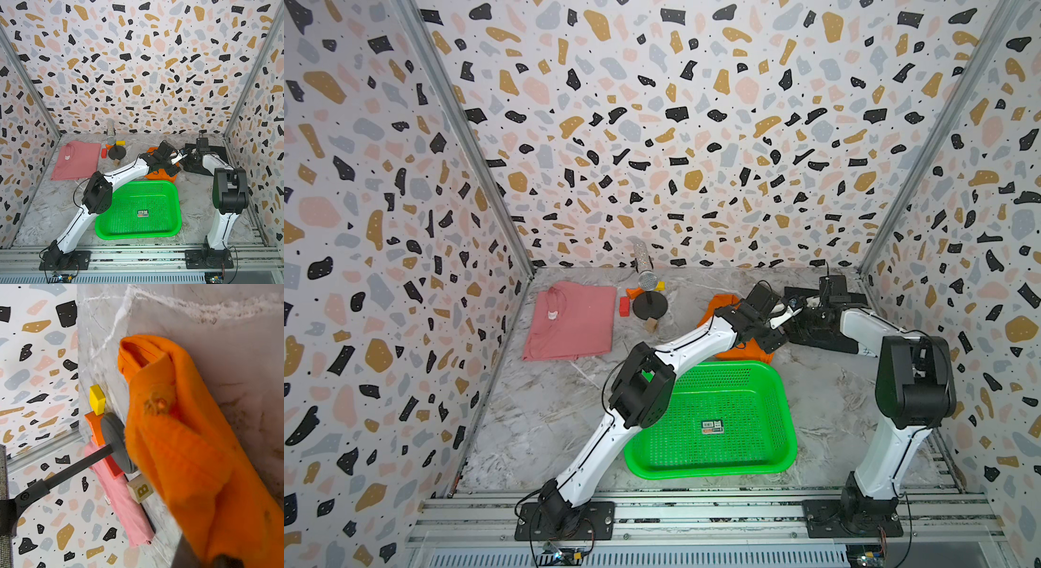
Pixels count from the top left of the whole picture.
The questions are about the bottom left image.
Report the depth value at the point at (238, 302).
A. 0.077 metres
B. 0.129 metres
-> B
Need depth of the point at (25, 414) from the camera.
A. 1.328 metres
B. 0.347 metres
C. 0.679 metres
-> C
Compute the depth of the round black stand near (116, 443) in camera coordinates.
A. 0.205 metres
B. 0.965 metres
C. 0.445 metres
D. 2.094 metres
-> C
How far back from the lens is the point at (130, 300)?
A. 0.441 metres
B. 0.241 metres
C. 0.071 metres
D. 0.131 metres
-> B
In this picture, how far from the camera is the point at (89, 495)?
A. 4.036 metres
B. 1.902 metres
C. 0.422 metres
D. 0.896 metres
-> D
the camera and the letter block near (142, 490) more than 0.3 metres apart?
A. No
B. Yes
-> B
